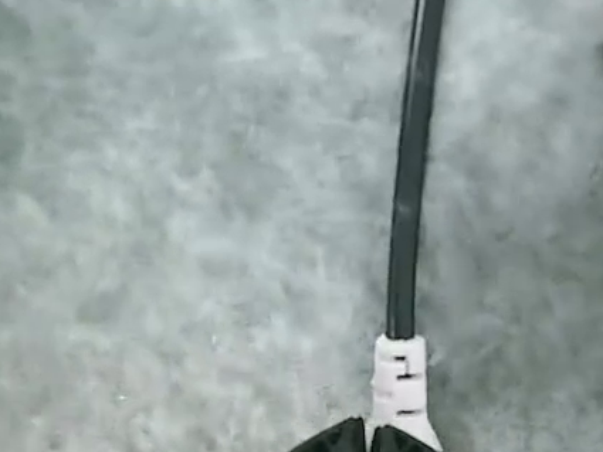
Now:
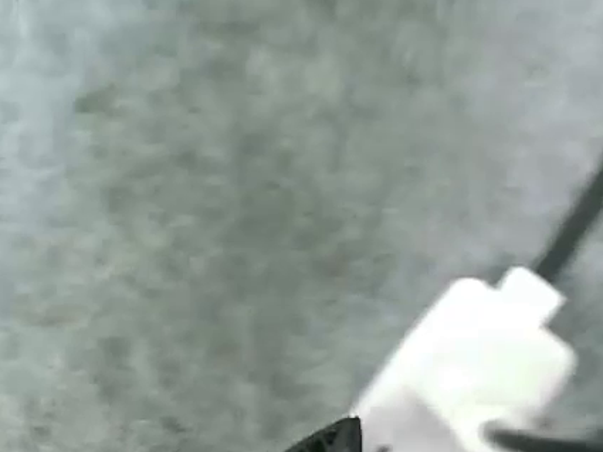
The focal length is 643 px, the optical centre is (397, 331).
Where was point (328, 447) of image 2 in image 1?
on the gripper
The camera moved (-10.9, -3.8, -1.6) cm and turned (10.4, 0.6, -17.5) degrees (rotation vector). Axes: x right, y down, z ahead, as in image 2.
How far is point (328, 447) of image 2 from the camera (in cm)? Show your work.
Match in image 1: it moves with the camera, so can't triangulate
Depth ~ 11.9 cm
